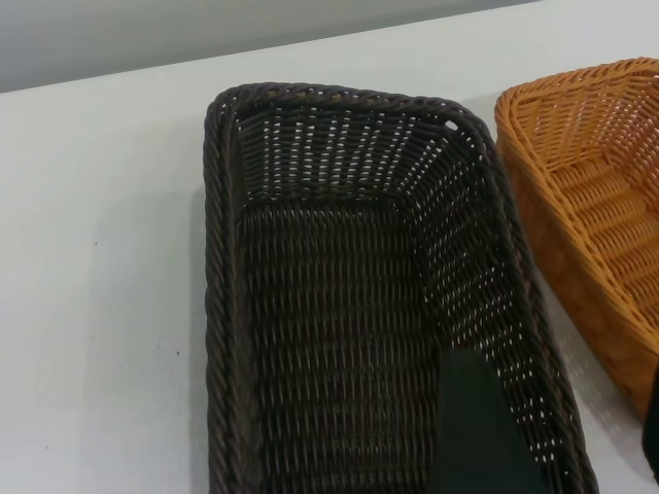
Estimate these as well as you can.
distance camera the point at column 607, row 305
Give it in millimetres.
It's 427 mm away.
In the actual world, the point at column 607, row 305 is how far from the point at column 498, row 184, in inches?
Best guess: 4.3 in.
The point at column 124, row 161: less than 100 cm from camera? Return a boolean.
true
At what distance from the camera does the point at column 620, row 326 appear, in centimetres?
Roughly 42.7 cm from the viewpoint.
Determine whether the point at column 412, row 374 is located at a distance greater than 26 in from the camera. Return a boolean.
false
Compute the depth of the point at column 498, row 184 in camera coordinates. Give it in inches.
Its depth is about 17.2 in.
